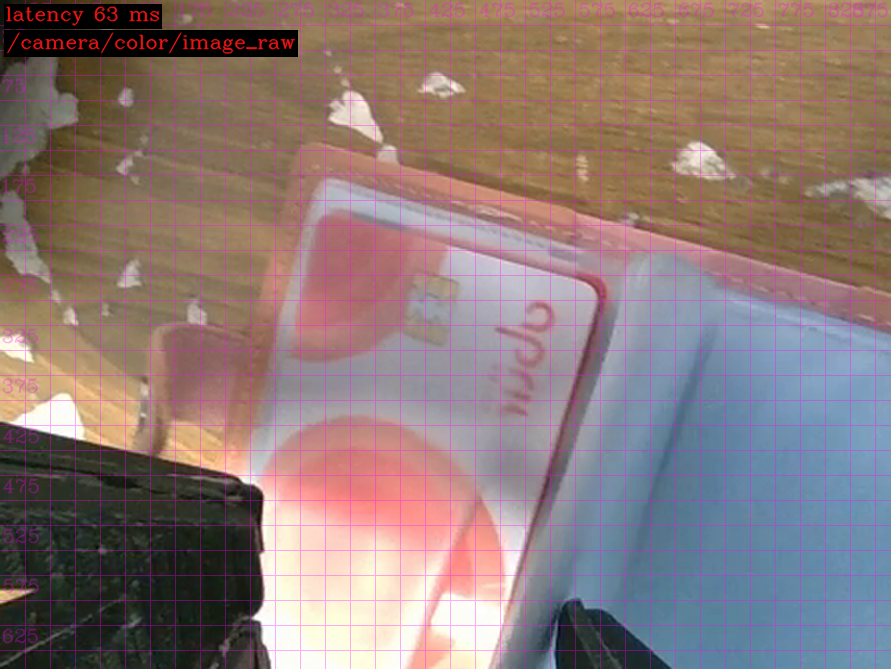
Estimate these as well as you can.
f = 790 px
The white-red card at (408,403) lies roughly 50 mm from the fingertips.
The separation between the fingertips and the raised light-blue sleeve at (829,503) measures 62 mm.
